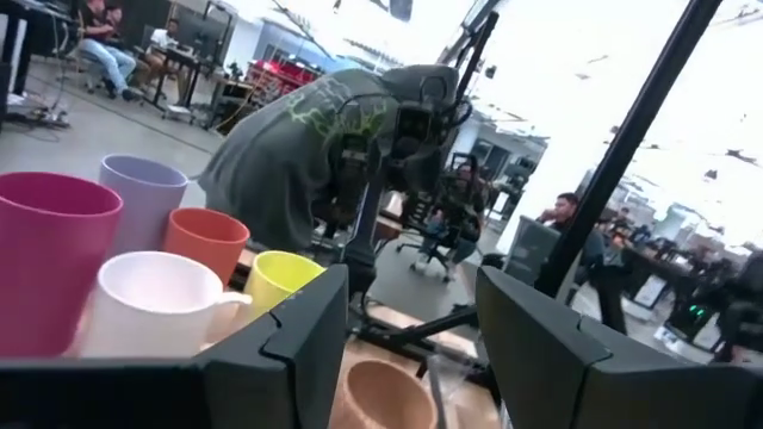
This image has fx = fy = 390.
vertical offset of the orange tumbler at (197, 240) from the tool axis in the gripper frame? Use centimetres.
It's 8.9 cm down in the gripper's frame.

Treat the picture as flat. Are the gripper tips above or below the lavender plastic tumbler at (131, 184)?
In the picture, the gripper tips are below the lavender plastic tumbler at (131, 184).

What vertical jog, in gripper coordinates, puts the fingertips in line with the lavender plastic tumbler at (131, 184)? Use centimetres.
Go 3.7 cm down.

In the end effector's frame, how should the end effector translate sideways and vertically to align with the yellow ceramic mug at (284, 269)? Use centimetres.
Move 12.4 cm left and 15.0 cm down.

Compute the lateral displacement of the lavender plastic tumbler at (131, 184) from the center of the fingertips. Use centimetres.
24.5 cm left, more or less.

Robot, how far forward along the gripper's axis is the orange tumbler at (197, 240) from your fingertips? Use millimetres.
239 mm along the approach axis.

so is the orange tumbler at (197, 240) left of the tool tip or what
Yes

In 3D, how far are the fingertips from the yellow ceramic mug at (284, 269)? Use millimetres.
My estimate: 353 mm.

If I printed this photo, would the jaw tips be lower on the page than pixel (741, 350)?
No.

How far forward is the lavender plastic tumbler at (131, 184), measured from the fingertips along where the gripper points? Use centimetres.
About 24.8 cm.

